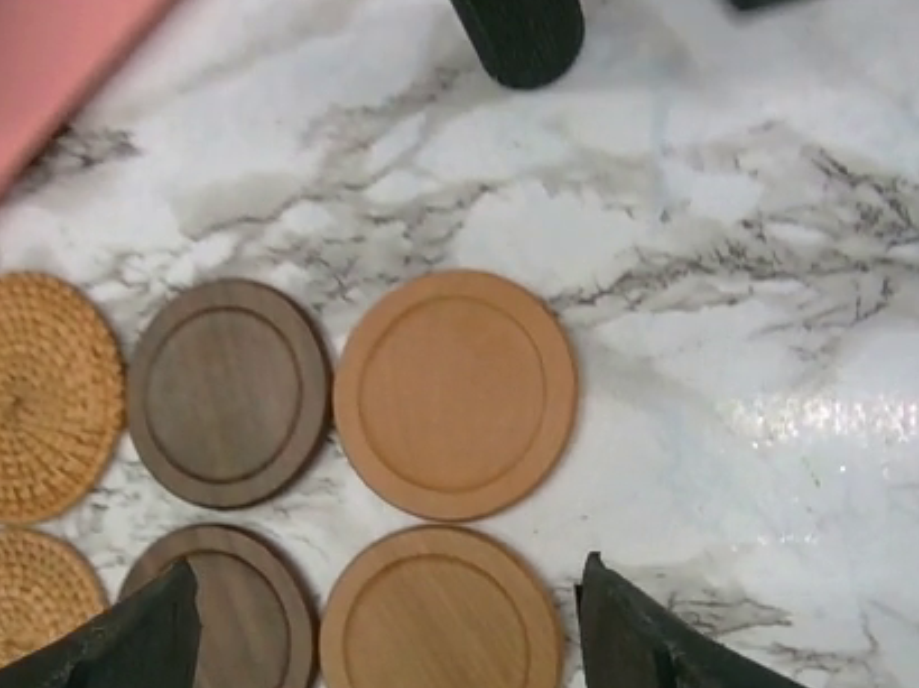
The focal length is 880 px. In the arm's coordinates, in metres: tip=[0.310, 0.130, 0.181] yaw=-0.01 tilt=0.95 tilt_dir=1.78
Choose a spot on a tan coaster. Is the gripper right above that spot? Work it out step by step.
Tan coaster: at (10, 592)
Going straight down, the gripper lands at: (546, 552)
Error right in the picture ≈ -0.227 m
Error up in the picture ≈ -0.016 m
Picture right, in the arm's axes = (cos(yaw), sin(yaw)) = (cos(-0.01), sin(-0.01)) = (1.000, -0.010)
Picture up, in the arm's axes = (-sin(yaw), cos(yaw)) = (0.010, 1.000)
Move = error right · picture right + error up · picture up = -0.227 · (1.000, -0.010) + (-0.016) · (0.010, 1.000) = (-0.227, -0.014) m
Target = tip + move = (0.310, 0.130) + (-0.227, -0.014) = (0.083, 0.116) m
Distance to move = √((-0.227)² + (-0.014)²) = 0.227 m
Lined up (within 0.02 m)? 0.227 ≥ 0.02, so no
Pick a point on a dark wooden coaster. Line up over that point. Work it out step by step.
Dark wooden coaster: at (229, 379)
Going straight down, the gripper lands at: (546, 552)
Error right in the picture ≈ -0.120 m
Error up in the picture ≈ 0.067 m
Picture right, in the arm's axes = (cos(yaw), sin(yaw)) = (cos(-0.01), sin(-0.01)) = (1.000, -0.010)
Picture up, in the arm's axes = (-sin(yaw), cos(yaw)) = (0.010, 1.000)
Move = error right · picture right + error up · picture up = -0.120 · (1.000, -0.010) + 0.067 · (0.010, 1.000) = (-0.119, 0.068) m
Target = tip + move = (0.310, 0.130) + (-0.119, 0.068) = (0.191, 0.198) m
Distance to move = √((-0.119)² + 0.068²) = 0.137 m
Lined up to begin with (within 0.02 m)? 0.137 ≥ 0.02, so no
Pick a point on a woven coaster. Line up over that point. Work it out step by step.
Woven coaster: at (21, 379)
Going straight down, the gripper lands at: (546, 552)
Error right in the picture ≈ -0.220 m
Error up in the picture ≈ 0.073 m
Picture right, in the arm's axes = (cos(yaw), sin(yaw)) = (cos(-0.01), sin(-0.01)) = (1.000, -0.010)
Picture up, in the arm's axes = (-sin(yaw), cos(yaw)) = (0.010, 1.000)
Move = error right · picture right + error up · picture up = -0.220 · (1.000, -0.010) + 0.073 · (0.010, 1.000) = (-0.219, 0.075) m
Target = tip + move = (0.310, 0.130) + (-0.219, 0.075) = (0.091, 0.205) m
Distance to move = √((-0.219)² + 0.075²) = 0.231 m
Lined up to begin with (within 0.02 m)? 0.231 ≥ 0.02, so no
